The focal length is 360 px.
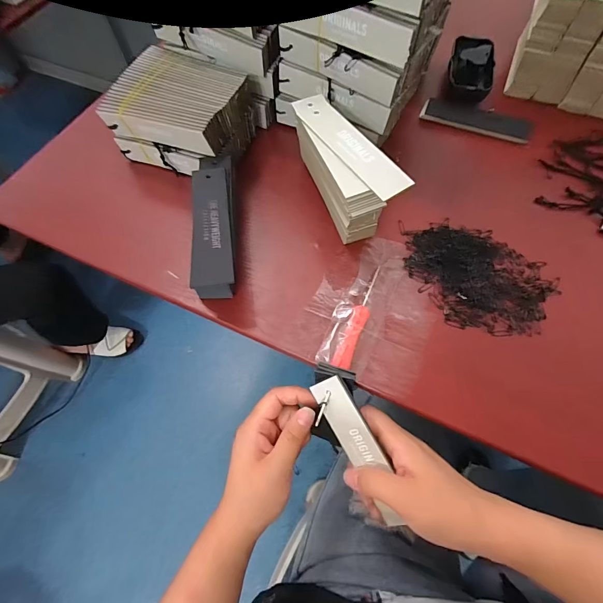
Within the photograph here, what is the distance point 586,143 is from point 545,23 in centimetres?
14.1

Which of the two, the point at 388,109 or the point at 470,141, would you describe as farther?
the point at 470,141

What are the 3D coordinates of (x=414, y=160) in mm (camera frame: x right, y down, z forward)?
(130, -162, 410)

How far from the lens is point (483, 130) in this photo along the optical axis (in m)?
0.431

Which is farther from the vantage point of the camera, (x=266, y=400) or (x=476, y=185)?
(x=476, y=185)

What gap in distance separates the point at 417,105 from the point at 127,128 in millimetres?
346

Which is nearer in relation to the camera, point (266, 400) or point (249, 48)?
point (266, 400)

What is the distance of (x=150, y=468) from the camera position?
3.453ft

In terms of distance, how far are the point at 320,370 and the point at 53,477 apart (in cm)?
111.1

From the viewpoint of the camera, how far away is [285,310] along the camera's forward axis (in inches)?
13.06

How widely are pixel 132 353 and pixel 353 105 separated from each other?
1024 mm

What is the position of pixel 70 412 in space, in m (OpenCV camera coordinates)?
(-0.673, 0.323, 1.039)

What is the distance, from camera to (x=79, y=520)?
98.4 cm

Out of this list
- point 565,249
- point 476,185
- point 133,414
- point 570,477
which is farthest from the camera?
point 133,414

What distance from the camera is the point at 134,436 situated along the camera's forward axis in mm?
1071

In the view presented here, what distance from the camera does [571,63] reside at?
412 mm

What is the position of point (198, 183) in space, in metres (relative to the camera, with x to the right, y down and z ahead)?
(-0.095, -0.110, 0.329)

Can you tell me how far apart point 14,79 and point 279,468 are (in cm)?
242.5

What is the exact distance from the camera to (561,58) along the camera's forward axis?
41.3 cm

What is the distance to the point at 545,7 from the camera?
384mm

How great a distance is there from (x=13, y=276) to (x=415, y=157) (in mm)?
896

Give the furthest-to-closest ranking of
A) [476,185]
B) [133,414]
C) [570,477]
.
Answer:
1. [133,414]
2. [476,185]
3. [570,477]

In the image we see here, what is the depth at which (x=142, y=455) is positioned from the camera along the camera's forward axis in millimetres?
1060
